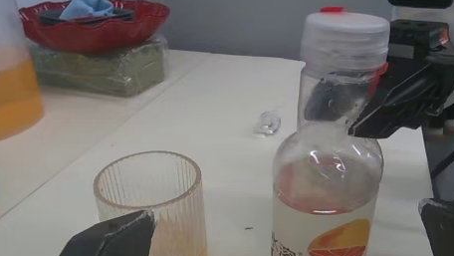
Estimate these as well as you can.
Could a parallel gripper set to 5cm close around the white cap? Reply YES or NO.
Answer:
YES.
